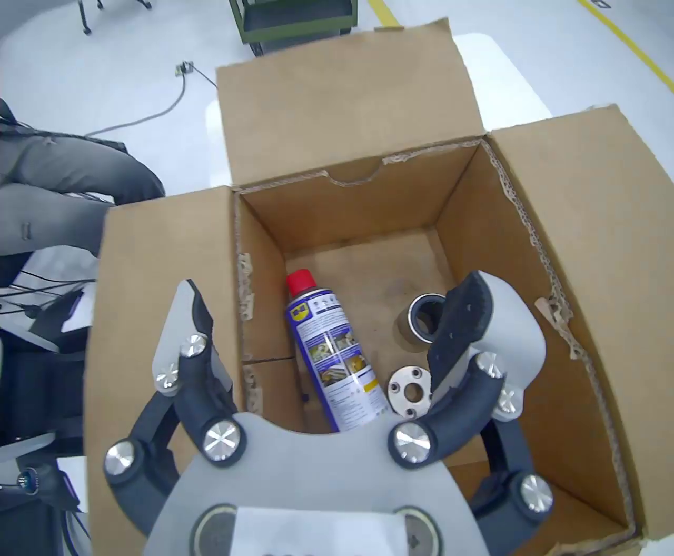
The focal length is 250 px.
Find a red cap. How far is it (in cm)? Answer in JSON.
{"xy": [301, 281], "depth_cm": 30.4}
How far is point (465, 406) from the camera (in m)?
0.062
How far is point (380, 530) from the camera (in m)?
0.043
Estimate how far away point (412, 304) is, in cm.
25.7
